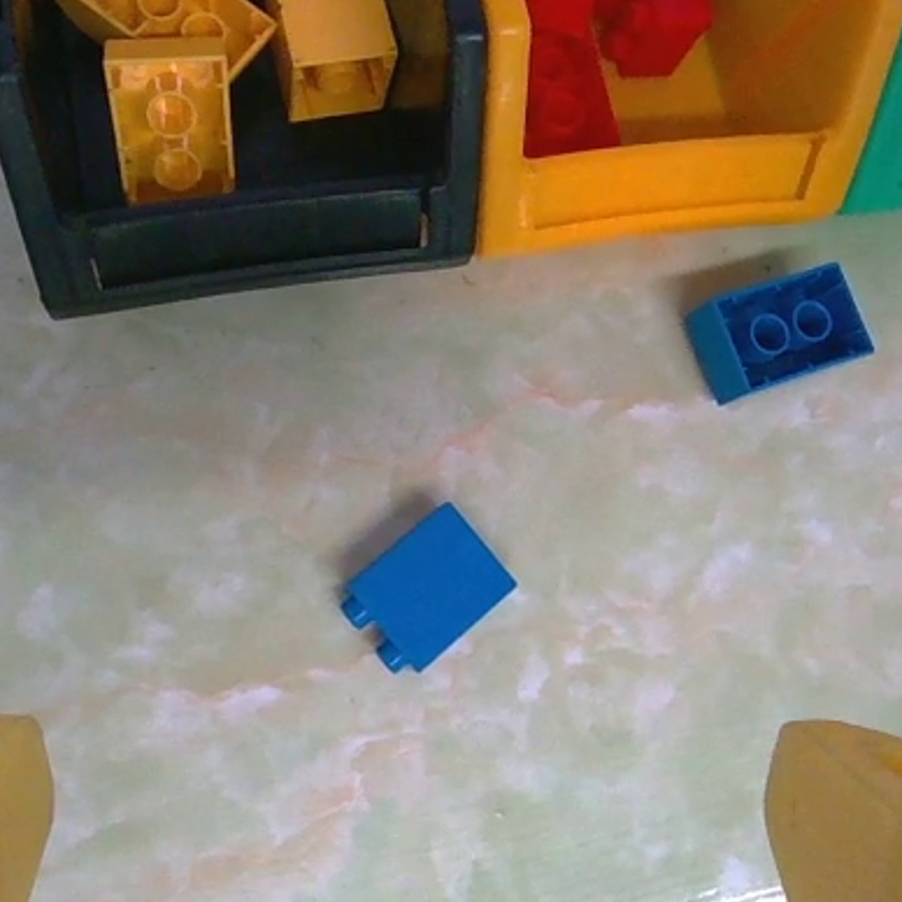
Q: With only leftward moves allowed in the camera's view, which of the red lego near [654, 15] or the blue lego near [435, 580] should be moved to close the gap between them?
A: the red lego
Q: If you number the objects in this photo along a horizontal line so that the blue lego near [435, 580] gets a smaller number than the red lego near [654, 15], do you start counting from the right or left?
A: left
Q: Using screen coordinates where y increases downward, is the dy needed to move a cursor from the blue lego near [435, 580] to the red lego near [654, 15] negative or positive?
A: negative
